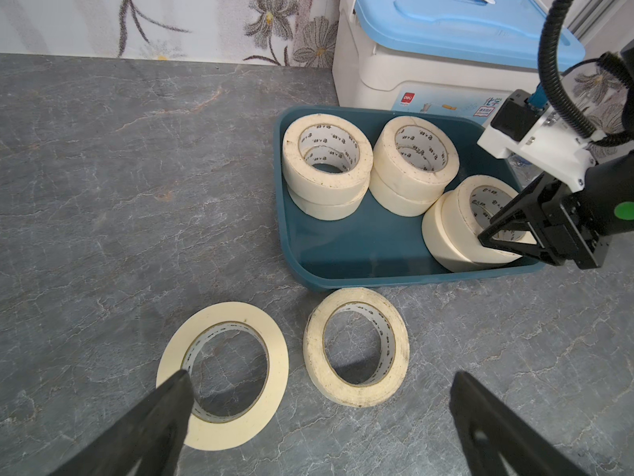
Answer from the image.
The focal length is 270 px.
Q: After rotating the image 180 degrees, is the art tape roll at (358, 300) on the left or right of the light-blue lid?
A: Right
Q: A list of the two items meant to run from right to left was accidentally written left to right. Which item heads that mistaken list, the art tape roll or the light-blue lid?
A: The art tape roll
